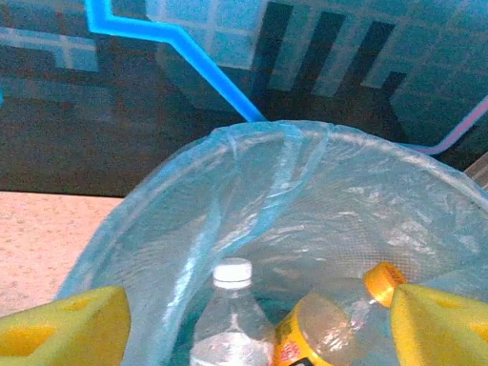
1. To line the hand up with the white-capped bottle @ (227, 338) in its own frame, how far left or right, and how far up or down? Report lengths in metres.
0.02 m to the left, 0.18 m down
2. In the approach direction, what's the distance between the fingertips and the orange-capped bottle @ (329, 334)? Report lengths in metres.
0.13 m
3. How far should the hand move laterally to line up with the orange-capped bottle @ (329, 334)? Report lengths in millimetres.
54 mm to the right
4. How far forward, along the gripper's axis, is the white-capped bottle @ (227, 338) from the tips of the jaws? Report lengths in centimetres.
13 cm
